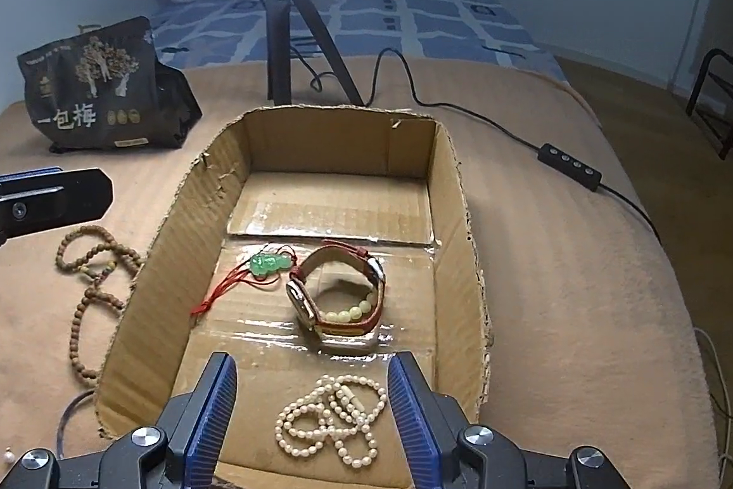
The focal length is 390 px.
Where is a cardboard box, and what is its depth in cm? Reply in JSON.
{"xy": [300, 177], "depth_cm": 32.9}
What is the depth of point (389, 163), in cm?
31.4
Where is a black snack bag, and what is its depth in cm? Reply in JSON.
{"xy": [96, 89], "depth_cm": 36.1}
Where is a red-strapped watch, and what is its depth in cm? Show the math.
Location: (332, 252)
Endpoints: (330, 334), (341, 242)
Size in the image = √((341 - 330)² + (334 - 242)²) = 93 px
True size ≈ 5.9 cm
Distance = focal length · true size / size in the image = 390 · 5.9 / 93 = 24.7 cm
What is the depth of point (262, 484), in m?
0.13
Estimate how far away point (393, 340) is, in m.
0.23
